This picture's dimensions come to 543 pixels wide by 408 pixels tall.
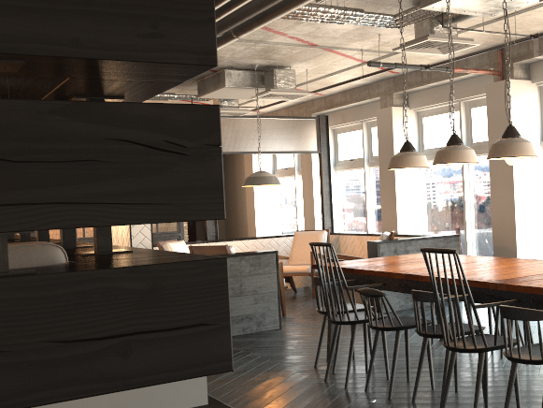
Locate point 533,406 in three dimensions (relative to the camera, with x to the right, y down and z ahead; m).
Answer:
(1.58, 1.24, 4.53)

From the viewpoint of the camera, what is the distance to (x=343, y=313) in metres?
5.88

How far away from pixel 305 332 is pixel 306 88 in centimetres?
546

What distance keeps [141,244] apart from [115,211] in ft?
23.7

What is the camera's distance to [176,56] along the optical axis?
2.02 meters

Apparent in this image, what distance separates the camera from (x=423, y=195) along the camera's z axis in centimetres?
1171

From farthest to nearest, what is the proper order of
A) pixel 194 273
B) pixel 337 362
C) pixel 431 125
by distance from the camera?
1. pixel 431 125
2. pixel 337 362
3. pixel 194 273

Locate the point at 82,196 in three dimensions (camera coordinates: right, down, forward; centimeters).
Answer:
(-41, -2, 194)

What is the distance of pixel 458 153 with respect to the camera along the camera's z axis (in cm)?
559

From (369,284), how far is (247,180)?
4475 millimetres

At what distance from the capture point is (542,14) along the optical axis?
24.4ft

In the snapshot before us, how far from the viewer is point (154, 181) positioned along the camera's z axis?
78.6 inches

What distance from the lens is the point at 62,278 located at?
6.29ft

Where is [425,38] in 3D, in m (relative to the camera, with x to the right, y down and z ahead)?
(1.36, -1.48, 6.84)

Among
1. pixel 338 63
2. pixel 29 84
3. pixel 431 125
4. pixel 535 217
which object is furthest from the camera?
pixel 431 125

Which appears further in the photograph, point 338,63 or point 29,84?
point 338,63

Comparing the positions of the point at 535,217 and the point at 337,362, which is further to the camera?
the point at 535,217

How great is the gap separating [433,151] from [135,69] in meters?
9.70

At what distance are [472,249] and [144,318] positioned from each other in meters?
9.15

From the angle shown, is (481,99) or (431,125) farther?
(431,125)

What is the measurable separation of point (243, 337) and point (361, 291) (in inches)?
119

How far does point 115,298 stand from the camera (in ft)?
6.42

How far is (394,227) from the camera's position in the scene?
11.6m
